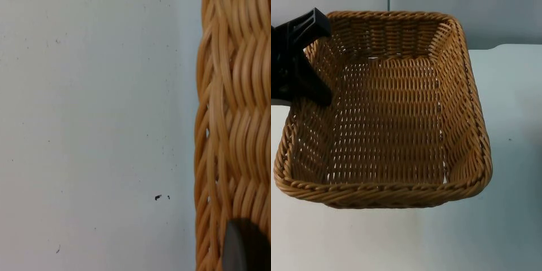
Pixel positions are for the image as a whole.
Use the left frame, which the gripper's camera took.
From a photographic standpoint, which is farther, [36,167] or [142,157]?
[142,157]

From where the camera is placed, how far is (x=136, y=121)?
28.4cm

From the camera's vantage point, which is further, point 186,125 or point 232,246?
point 186,125

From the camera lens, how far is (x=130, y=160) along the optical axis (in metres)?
0.28

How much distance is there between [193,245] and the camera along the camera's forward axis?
0.32 meters

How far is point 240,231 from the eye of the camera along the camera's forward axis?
103 mm

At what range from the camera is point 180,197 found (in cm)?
31.2

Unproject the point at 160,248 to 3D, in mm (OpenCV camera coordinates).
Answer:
(21, 96, 297)

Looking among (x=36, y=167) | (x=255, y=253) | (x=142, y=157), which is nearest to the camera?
(x=255, y=253)

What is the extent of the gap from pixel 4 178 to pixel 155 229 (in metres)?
0.13

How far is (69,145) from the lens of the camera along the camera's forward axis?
0.818 feet

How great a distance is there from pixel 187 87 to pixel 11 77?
0.516ft

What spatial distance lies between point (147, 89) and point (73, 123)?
7.3cm

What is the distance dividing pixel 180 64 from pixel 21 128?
0.508 ft

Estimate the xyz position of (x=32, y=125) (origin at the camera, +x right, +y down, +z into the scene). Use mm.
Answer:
(-68, -7, 234)

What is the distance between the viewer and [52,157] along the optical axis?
24.1 centimetres

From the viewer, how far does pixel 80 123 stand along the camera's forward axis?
0.26 m
